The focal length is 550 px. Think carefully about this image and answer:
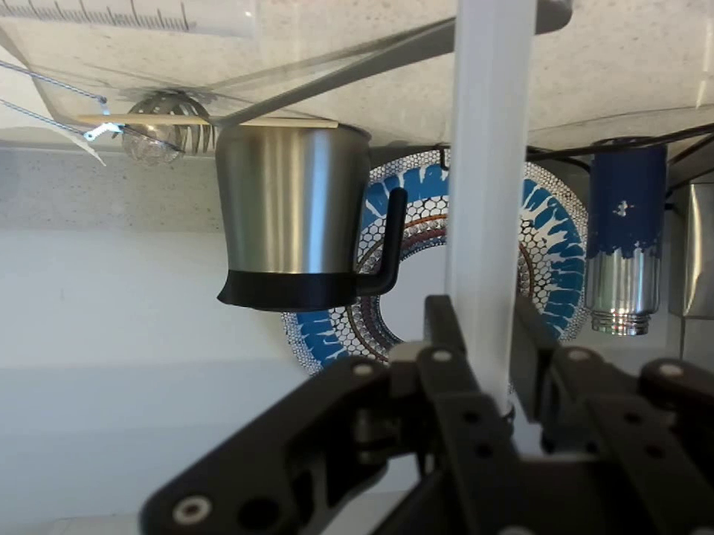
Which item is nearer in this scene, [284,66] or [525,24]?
[525,24]

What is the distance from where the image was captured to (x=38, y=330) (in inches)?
28.10

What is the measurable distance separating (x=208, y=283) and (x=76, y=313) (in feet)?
0.555

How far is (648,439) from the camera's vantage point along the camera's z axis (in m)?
0.089

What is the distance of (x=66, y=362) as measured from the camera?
72.2 cm

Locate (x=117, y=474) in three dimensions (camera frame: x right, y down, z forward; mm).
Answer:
(-321, 278, 745)

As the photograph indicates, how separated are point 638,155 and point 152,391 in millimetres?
651

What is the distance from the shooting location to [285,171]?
1.618ft

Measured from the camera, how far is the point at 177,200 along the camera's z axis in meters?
0.720

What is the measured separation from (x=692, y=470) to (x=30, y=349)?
792 millimetres

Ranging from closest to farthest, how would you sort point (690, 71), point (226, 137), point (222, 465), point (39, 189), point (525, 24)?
1. point (222, 465)
2. point (525, 24)
3. point (690, 71)
4. point (226, 137)
5. point (39, 189)

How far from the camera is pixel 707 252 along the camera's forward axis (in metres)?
0.598

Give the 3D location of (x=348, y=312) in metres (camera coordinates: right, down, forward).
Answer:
(-0.011, 0.059, 0.715)

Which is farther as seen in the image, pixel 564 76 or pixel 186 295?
pixel 186 295

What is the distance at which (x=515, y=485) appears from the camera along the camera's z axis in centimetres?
7.7

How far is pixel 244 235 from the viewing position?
1.687ft

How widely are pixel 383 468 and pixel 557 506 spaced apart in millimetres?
49

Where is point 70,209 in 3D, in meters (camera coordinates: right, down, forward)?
(-0.361, -0.074, 0.704)

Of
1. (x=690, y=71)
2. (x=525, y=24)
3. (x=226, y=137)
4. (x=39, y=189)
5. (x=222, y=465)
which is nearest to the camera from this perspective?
(x=222, y=465)

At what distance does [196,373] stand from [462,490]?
71.8 centimetres

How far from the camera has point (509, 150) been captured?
16.0cm

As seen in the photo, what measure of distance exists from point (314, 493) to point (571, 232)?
64.5 centimetres

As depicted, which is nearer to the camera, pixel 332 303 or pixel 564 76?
pixel 564 76
